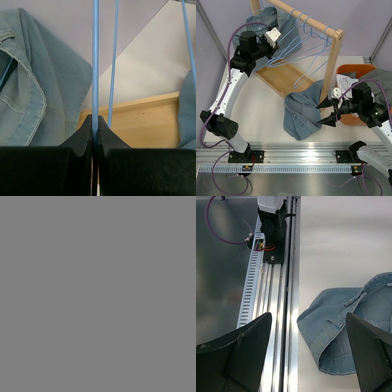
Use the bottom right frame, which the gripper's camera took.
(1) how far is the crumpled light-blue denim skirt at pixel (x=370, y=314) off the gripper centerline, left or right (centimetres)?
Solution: Right: 15.0 centimetres
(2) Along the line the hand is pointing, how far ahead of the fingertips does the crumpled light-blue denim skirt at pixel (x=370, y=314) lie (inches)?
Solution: 5.4 inches
